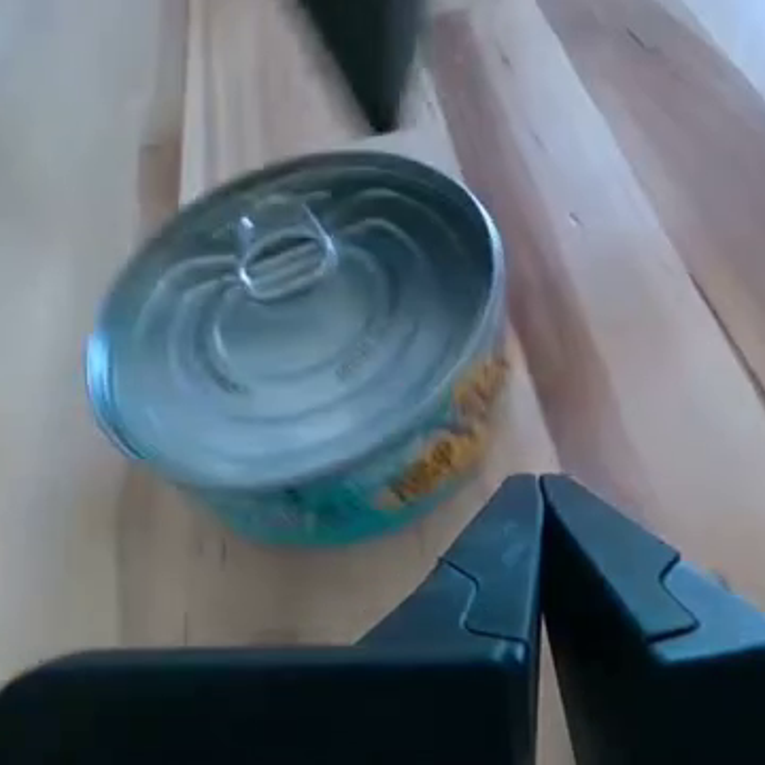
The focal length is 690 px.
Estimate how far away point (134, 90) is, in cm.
26.2
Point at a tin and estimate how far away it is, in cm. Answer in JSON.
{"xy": [294, 349], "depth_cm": 13.5}
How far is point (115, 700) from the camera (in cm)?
3.5
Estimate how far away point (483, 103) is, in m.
0.218
